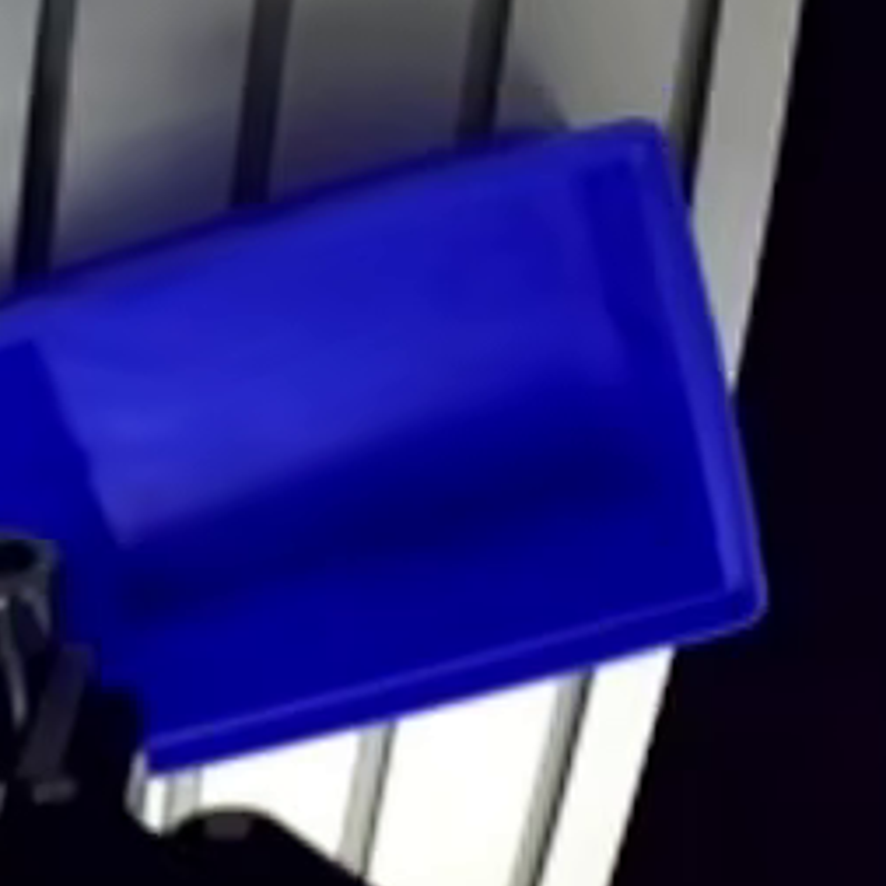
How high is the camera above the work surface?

318 millimeters

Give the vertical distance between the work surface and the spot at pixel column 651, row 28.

0 millimeters

